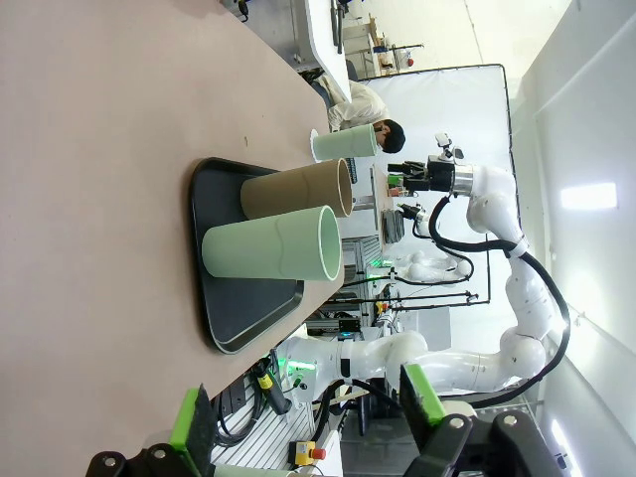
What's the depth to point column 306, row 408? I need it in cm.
roughly 111.6 cm
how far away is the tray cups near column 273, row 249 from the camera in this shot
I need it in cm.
roughly 39.6 cm
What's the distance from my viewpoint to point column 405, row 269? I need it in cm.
roughly 245.1 cm
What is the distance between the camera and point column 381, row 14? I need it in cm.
roughly 421.4 cm
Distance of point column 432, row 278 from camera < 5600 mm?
yes
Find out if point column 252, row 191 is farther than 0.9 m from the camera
no
